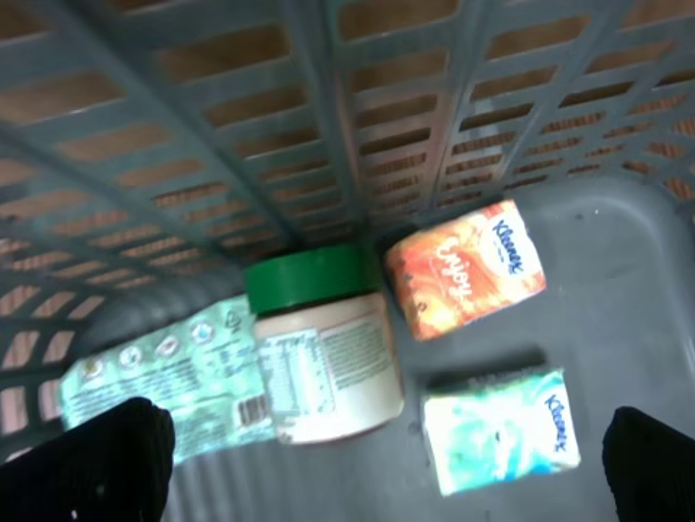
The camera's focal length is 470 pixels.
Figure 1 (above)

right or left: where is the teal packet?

right

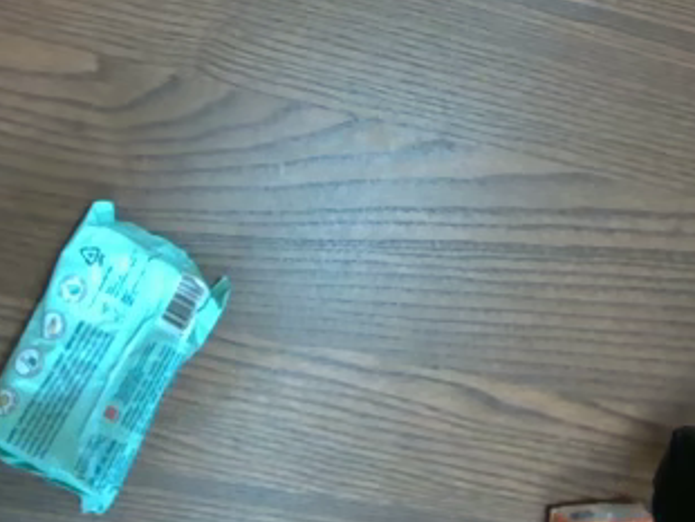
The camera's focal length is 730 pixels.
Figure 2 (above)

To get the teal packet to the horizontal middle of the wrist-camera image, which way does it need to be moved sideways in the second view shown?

right

